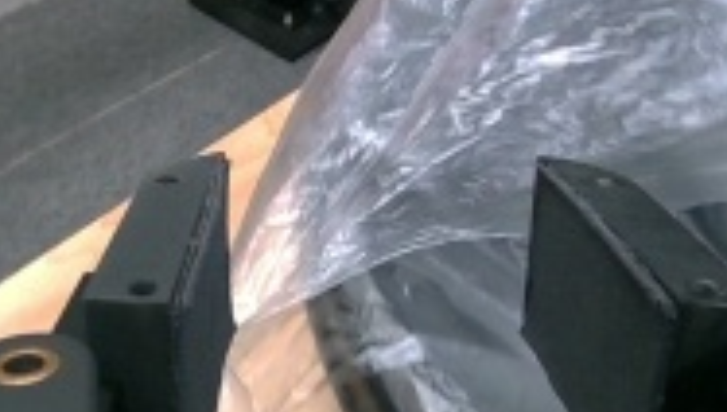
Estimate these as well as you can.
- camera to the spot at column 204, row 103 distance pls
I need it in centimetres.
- Roughly 155.6 centimetres.
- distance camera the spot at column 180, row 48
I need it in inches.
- I'd say 65.3 inches.
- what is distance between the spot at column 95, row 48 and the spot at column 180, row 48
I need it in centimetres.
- About 16.9 centimetres apart.
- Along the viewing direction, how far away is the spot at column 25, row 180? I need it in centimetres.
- 137.3 centimetres, roughly.
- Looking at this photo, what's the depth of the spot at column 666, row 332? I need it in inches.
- Close to 2.9 inches.
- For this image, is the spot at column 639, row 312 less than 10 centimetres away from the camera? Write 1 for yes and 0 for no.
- 1
